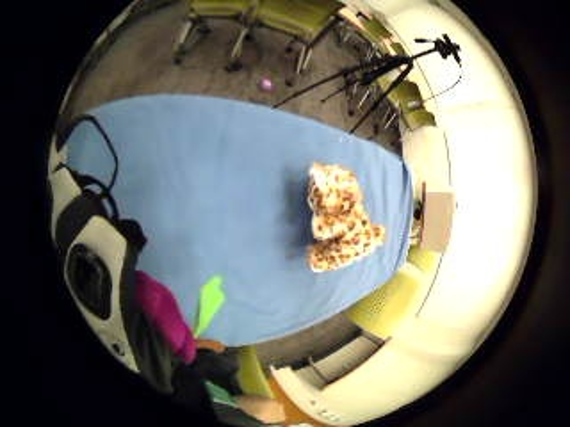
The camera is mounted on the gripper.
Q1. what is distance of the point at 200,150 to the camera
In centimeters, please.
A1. 15.6 cm.

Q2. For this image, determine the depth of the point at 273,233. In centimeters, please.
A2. 21.4 cm.

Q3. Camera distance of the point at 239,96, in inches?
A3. 32.7 in.

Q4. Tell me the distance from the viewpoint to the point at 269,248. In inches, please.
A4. 8.4 in.

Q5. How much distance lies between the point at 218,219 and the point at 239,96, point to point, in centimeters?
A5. 113.7 cm.

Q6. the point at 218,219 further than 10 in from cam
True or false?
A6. False.

